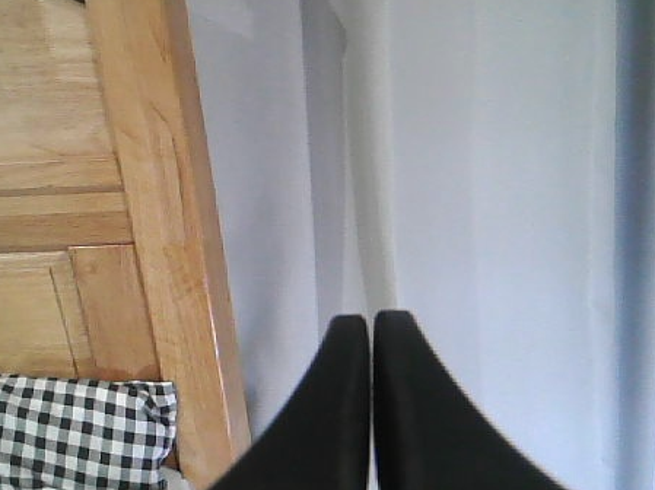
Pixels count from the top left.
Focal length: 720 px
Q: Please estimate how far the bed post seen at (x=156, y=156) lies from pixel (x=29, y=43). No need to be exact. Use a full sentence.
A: From the bed post seen at (x=156, y=156) to pixel (x=29, y=43) it is 0.14 m.
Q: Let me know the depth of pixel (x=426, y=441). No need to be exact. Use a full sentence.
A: The depth of pixel (x=426, y=441) is 0.08 m.
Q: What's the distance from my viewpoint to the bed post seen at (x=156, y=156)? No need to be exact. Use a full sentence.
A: The estimated depth of the bed post seen at (x=156, y=156) from the camera is 0.63 m.
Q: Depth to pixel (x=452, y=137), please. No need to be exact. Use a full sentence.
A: Measured from the camera, pixel (x=452, y=137) is 0.70 m away.
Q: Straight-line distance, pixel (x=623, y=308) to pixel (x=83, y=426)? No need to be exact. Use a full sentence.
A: The distance from pixel (x=623, y=308) to pixel (x=83, y=426) is 0.59 m.
